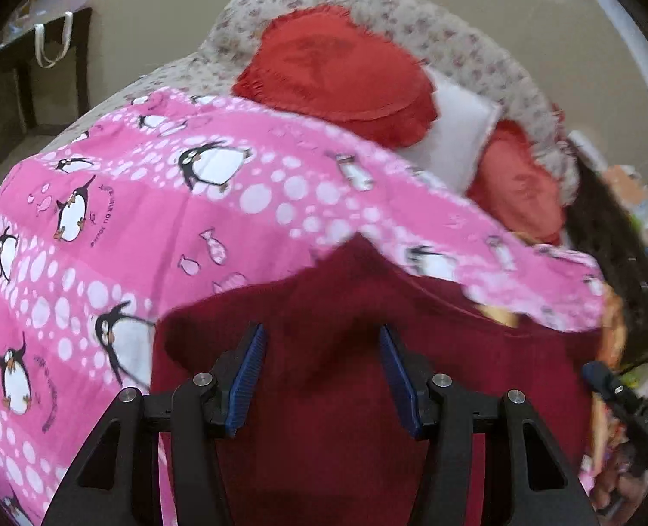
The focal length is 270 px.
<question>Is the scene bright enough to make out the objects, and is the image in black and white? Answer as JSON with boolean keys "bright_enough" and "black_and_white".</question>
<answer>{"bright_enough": true, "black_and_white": false}</answer>
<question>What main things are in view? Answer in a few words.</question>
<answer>Penguin-print bedding, dark red cloth, cushions, black grippers</answer>
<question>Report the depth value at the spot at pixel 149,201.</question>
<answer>5.7 in</answer>
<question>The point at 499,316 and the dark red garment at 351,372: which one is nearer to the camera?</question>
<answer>the dark red garment</answer>
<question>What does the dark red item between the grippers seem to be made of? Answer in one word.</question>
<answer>Fabric</answer>
